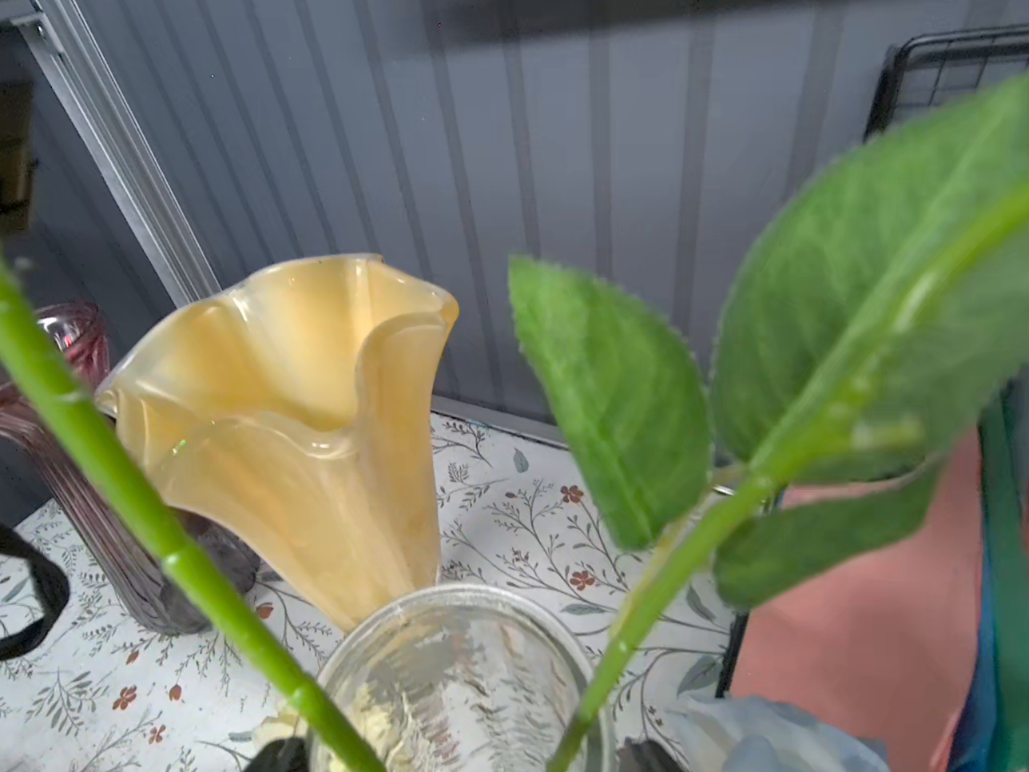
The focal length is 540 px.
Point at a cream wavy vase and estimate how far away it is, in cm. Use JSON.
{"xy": [269, 395], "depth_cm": 27.2}
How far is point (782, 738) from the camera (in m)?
0.166
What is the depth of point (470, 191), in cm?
40.0
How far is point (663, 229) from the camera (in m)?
0.340
